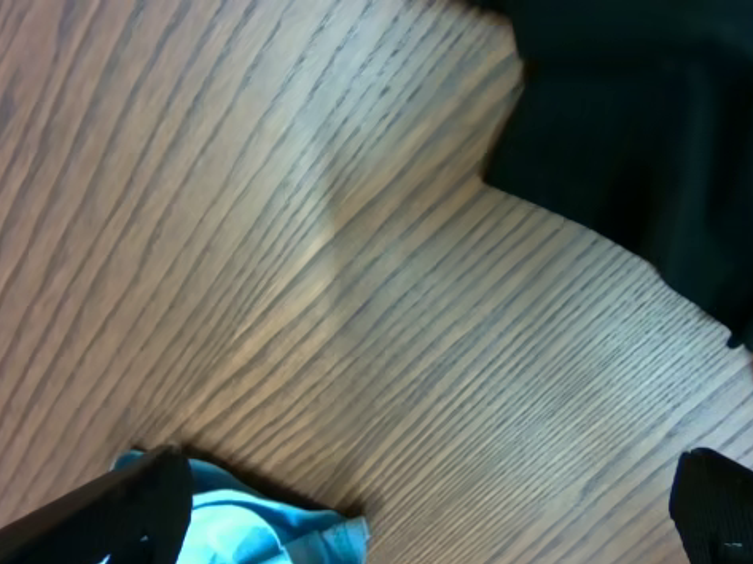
Increasing the gripper's distance from the blue cloth at x=253, y=534 requires a lateral move to the right.
From the black cloth at x=725, y=129, the spot where the blue cloth at x=253, y=534 is lies, in the camera's frame, 17.7 cm left, 16.6 cm down and 7.6 cm forward.
